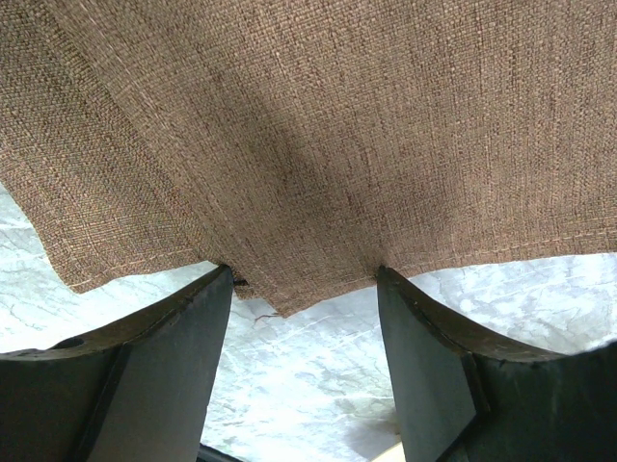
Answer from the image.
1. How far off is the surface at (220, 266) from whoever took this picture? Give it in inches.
5.7 in.
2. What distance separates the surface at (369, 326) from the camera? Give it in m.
0.181 m.
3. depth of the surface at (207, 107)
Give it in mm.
104 mm.
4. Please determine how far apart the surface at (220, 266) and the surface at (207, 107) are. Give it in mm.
62 mm.
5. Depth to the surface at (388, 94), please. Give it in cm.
10.6 cm.
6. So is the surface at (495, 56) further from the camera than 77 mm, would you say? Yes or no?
Yes.
